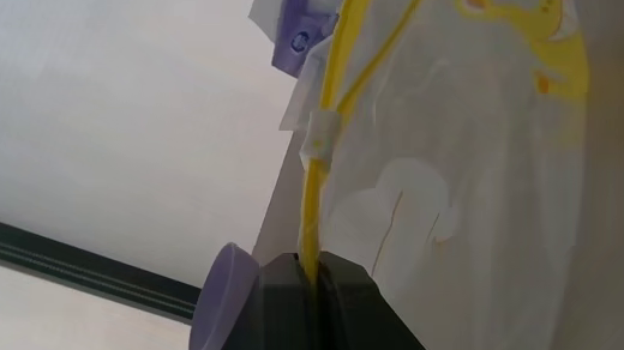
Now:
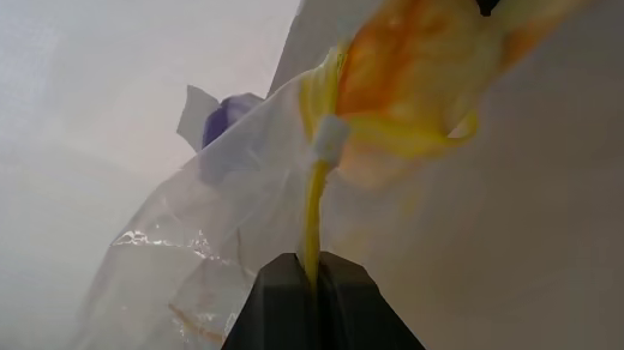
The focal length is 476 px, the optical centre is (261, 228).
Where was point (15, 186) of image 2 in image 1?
[86, 81]
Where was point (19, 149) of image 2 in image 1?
[88, 42]
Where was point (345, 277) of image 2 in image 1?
on the gripper
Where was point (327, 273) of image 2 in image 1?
on the gripper
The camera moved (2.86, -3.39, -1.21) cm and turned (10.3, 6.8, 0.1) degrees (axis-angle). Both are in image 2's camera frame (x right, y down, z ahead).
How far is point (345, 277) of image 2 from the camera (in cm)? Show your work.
Same point in image 1: it moves with the camera, so can't triangulate
Depth by eye ~ 8.1 cm
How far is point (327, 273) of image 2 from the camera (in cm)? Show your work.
Same point in image 1: it moves with the camera, so can't triangulate
Depth by eye ~ 8.3 cm
